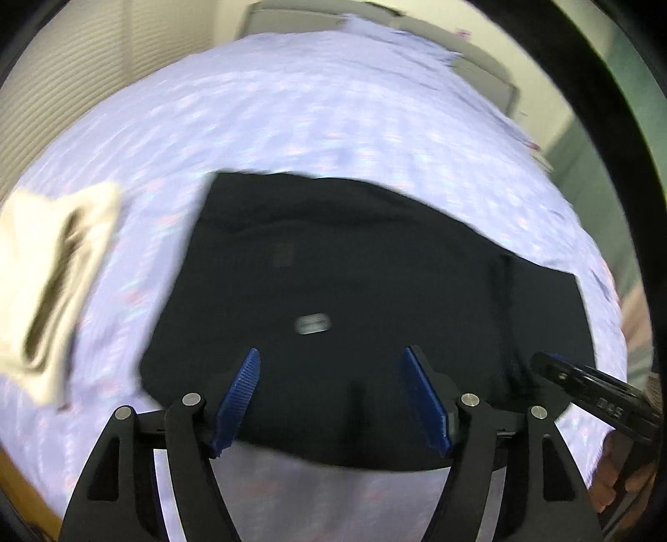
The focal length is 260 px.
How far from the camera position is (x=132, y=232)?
0.599 ft

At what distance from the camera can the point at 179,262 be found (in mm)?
180

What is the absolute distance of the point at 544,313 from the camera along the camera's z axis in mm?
244

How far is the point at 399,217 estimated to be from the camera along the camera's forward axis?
0.243m

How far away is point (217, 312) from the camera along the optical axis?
166mm

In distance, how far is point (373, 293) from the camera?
196mm

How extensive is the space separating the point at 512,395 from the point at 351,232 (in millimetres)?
216

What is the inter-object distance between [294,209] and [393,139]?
0.238 meters

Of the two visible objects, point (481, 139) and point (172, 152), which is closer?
point (172, 152)

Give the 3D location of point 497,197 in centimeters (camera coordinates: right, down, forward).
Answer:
(28.7, -15.3, 35.9)

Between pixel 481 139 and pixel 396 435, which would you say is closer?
pixel 396 435

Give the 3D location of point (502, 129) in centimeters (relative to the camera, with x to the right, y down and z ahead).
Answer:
(83.9, -77.6, 88.1)

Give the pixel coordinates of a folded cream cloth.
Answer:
(49, 271)

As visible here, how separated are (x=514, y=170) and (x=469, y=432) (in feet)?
2.235

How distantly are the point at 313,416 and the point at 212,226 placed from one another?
0.169 m

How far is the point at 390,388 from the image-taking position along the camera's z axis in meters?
0.161

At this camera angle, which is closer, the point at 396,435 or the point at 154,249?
the point at 396,435

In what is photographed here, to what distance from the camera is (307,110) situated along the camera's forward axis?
0.335 m
